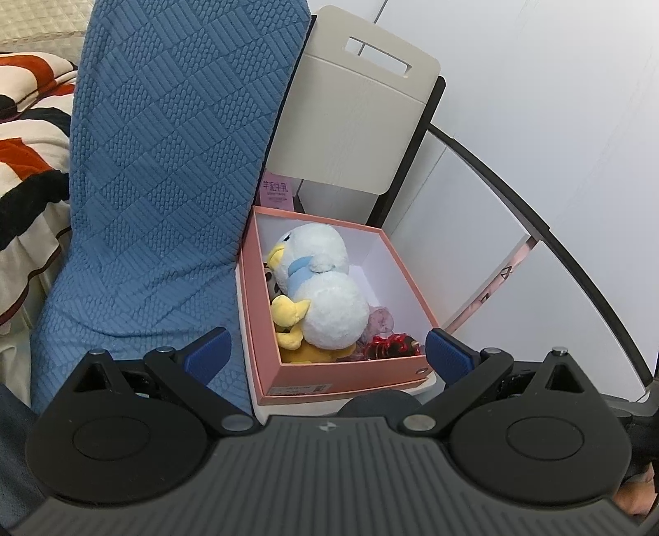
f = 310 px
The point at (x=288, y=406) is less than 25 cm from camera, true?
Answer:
No.
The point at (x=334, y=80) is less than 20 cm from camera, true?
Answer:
No.
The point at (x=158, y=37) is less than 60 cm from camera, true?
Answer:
Yes.
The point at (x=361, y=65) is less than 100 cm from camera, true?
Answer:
Yes.
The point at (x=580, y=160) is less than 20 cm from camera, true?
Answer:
No.
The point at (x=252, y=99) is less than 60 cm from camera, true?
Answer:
Yes.
